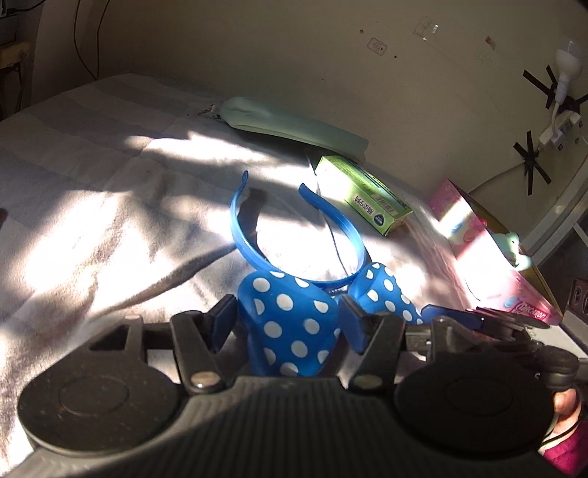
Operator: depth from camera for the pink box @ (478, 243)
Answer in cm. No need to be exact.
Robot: 34 cm
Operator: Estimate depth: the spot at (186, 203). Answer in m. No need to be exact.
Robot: 0.21 m
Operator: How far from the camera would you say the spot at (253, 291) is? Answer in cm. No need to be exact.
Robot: 15 cm
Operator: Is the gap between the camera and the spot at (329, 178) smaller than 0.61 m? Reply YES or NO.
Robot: YES
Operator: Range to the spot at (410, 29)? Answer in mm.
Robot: 346 mm
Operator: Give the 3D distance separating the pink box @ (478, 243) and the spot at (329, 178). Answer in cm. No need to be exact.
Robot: 25 cm
